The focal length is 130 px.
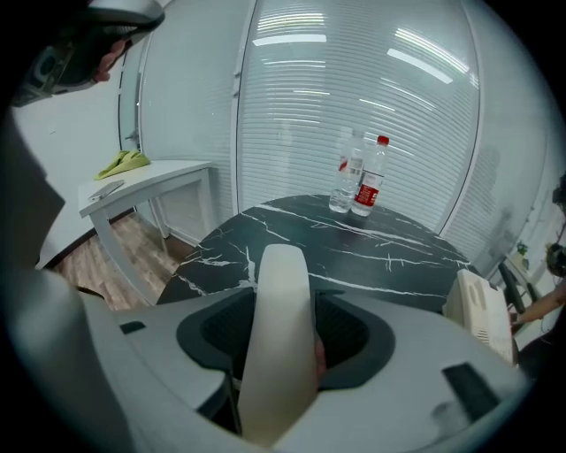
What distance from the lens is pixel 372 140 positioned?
396mm

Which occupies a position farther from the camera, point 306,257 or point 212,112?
point 212,112

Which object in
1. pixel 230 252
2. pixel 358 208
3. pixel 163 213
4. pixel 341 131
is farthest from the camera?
pixel 163 213

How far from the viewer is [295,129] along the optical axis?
0.469m

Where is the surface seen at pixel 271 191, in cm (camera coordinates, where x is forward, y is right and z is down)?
(63.9, -6.1, -16.0)

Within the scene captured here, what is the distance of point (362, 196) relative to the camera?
0.335 meters

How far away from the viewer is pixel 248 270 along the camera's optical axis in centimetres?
16.4

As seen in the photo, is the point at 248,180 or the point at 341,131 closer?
the point at 341,131

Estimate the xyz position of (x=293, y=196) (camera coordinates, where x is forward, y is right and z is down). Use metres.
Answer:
(0.410, 0.030, -0.085)

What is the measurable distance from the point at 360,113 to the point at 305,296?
59.7 centimetres

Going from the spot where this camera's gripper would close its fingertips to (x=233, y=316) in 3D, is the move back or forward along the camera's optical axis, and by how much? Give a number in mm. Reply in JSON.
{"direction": "back", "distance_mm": 39}

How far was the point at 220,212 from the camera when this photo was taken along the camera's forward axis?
2.589 ft

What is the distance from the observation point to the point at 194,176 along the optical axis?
0.534 meters

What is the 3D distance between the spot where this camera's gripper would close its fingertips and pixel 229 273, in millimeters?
78

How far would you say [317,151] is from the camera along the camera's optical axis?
488mm

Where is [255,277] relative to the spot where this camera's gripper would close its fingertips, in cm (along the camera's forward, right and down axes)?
(5.0, -2.8, 1.3)

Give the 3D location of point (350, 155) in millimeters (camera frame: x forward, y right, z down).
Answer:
(282, 162, -167)

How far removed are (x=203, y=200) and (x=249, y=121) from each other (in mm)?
462

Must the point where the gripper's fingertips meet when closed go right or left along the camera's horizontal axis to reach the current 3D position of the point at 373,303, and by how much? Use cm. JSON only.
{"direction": "right", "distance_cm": 5.8}

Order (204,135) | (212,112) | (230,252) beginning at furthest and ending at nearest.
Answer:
(204,135) > (212,112) > (230,252)

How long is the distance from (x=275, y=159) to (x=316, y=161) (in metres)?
0.179

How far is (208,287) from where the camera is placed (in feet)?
0.438

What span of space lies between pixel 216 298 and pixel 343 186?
355mm

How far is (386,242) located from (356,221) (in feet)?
0.301

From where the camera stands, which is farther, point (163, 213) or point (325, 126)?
point (163, 213)

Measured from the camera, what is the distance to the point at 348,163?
0.946 feet

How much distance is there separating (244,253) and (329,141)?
51.0 cm
